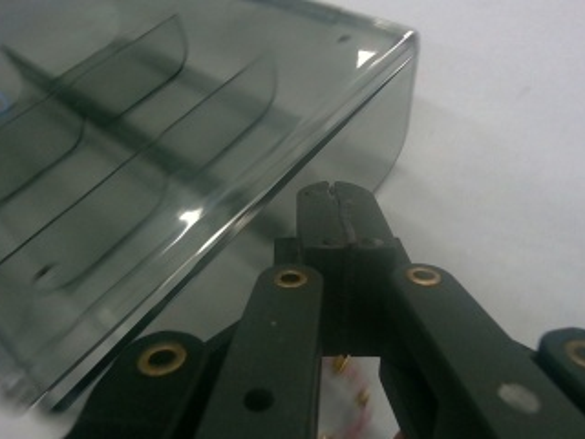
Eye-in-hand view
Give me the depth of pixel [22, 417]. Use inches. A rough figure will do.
around 4in
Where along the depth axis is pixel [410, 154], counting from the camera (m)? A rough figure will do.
around 0.15m
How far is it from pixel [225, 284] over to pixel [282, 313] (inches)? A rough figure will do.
around 2in
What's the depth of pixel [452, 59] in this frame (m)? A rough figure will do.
around 0.18m
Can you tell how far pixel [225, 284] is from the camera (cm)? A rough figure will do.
around 11cm
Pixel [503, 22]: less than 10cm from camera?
no
